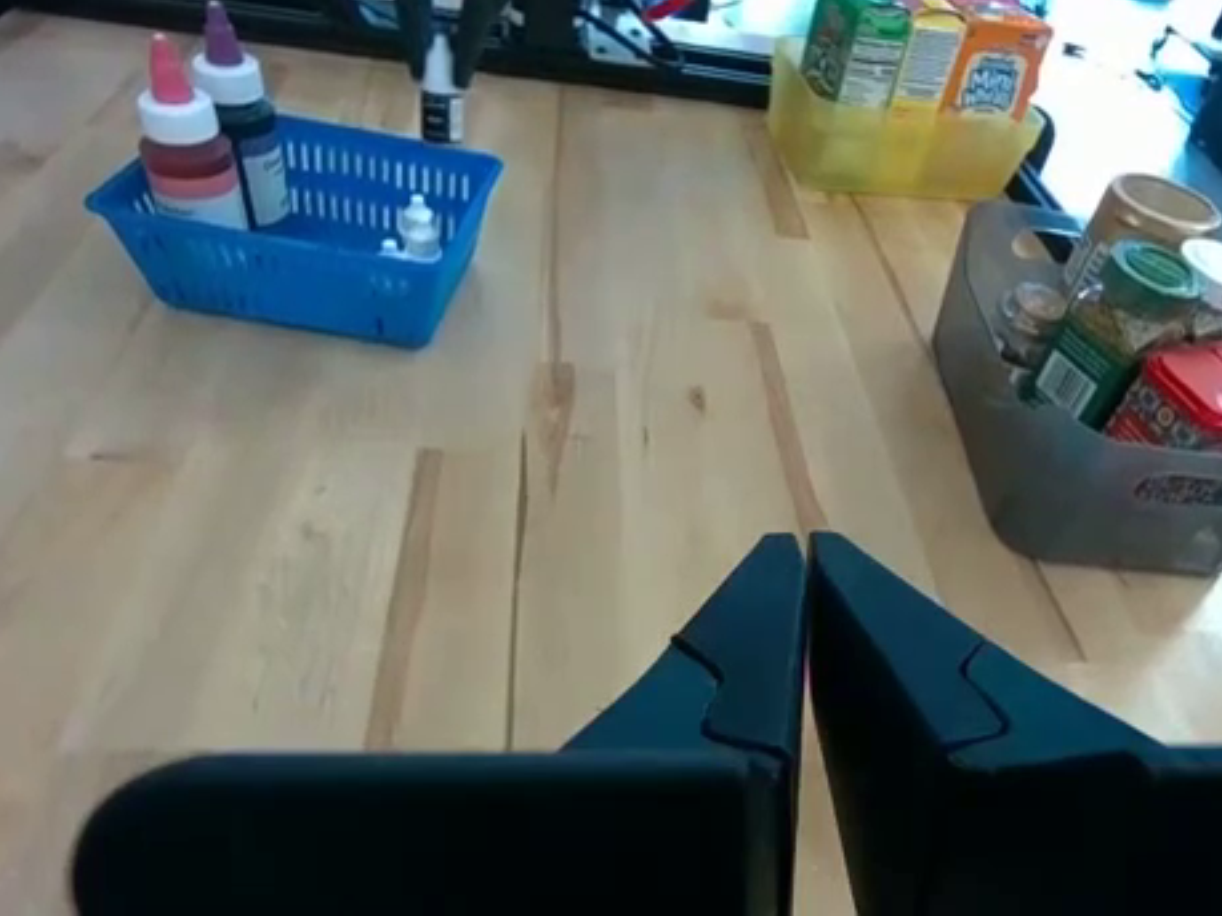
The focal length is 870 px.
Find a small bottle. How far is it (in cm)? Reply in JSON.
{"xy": [185, 145], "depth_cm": 35.8}
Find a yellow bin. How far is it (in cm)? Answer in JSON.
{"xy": [858, 147], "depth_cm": 61.1}
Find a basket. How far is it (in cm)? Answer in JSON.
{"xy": [296, 275], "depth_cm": 38.4}
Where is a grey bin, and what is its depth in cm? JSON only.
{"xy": [1076, 488], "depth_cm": 36.2}
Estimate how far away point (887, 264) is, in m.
0.568
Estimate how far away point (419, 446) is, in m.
0.376
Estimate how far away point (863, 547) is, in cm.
38.3
